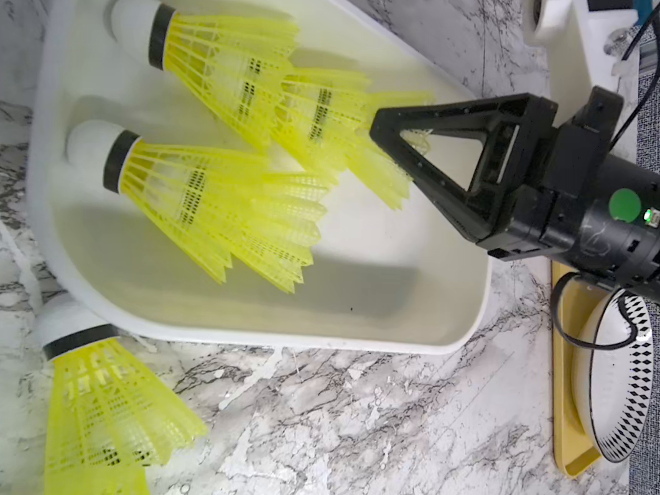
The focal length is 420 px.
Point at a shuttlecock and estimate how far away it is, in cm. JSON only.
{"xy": [226, 54], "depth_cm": 19.9}
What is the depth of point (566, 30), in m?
0.199
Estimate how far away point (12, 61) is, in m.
0.174
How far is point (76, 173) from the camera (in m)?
0.181
